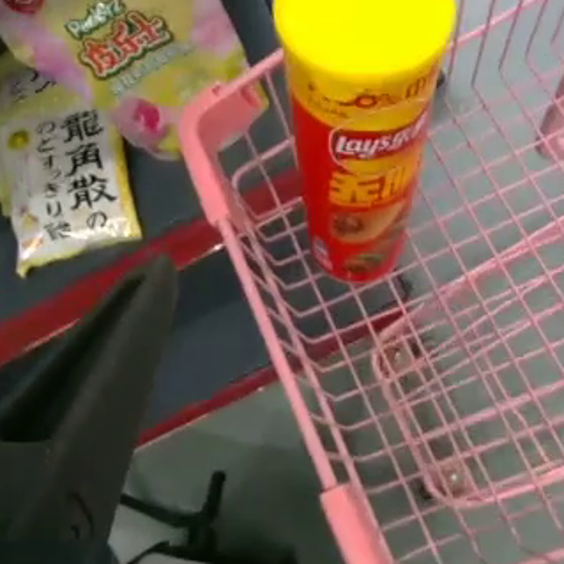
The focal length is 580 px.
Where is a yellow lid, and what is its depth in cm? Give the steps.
Location: (363, 25)
Endpoints: (276, 28), (451, 28)
Span in pixels = 451 − 276 = 175 px
Actual span ≈ 6.5 cm
Depth = focal length × actual span / span in pixels = 580 × 6.5 / 175 = 21.5 cm
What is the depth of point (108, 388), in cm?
8.7
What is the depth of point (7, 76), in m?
0.626
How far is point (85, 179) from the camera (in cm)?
57.0
